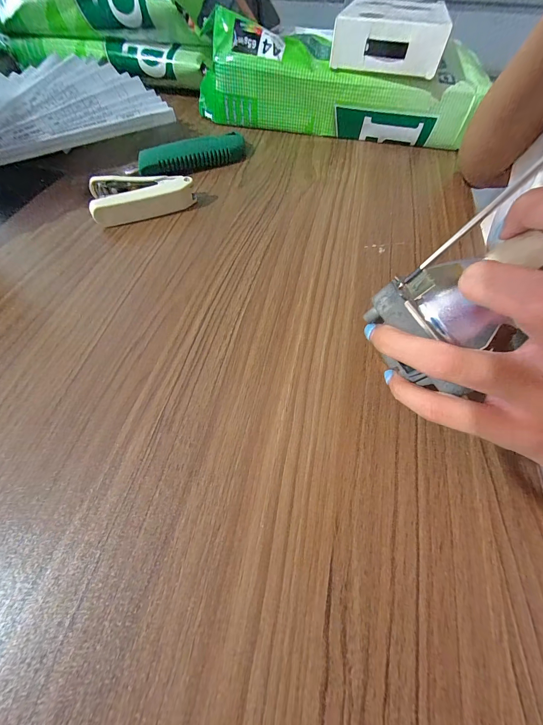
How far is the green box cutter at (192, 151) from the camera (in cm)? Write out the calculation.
Edge pixels: (138, 166), (246, 145)
Real span across the line of sight: about 12.0 cm
Apparent span = sqrt((246 - 138)^2 + (166 - 145)^2) = 110 px
Focal length: about 270 px
Depth = focal length * real span / apparent span = 270 * 12.0 / 110 = 29.5 cm
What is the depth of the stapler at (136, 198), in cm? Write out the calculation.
Edge pixels: (89, 202), (196, 201)
Real span across the line of sight: about 9.9 cm
Apparent span = sqrt((196 - 89)^2 + (202 - 201)^2) = 107 px
Depth = focal length * real span / apparent span = 270 * 9.9 / 107 = 25.0 cm
